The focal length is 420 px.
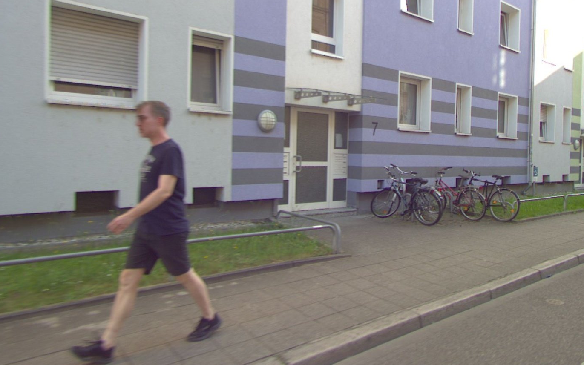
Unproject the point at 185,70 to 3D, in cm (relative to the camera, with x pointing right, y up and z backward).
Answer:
(-171, 176, -695)

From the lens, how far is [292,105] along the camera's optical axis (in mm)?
8720

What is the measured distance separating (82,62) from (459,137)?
362 inches

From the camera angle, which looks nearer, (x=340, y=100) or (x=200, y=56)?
(x=200, y=56)

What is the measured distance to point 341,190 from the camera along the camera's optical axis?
32.1 ft

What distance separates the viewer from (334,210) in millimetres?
9119

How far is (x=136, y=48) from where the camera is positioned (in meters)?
6.77

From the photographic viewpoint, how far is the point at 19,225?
5995 mm

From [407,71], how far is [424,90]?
1009 mm

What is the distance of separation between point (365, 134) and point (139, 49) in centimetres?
488

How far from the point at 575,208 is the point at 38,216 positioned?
1189cm

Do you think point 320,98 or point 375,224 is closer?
point 375,224

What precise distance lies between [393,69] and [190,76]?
4817 mm

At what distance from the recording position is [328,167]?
9354 millimetres

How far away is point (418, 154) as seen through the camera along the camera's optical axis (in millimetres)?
10402

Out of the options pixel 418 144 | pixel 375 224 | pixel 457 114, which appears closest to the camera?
pixel 375 224

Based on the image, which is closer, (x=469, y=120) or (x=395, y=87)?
(x=395, y=87)

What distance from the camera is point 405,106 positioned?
1063cm

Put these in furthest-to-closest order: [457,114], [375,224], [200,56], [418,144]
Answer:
[457,114] > [418,144] > [375,224] > [200,56]

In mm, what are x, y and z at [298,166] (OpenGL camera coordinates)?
(164, 332, -8905)

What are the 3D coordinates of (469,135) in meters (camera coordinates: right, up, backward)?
(5.06, 1.28, -11.63)

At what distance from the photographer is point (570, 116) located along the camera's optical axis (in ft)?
51.5

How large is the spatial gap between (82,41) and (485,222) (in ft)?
26.0
